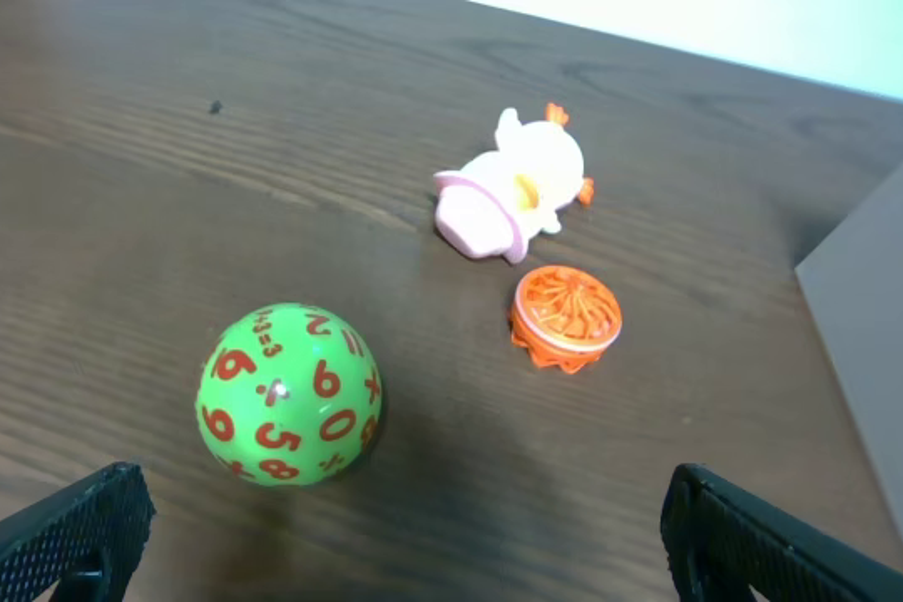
Question: Can you confirm the pink-and-white toy at (502, 198) lies to the right of the end effector?
Answer: Yes

Question: How far do I shift left or right to line up with the orange disc toy at (566, 308)?
Answer: 8.0 centimetres right

Question: How far is the orange disc toy at (566, 308) in front of your fingers, counting only the gripper's forward direction?
Answer: 15.8 centimetres

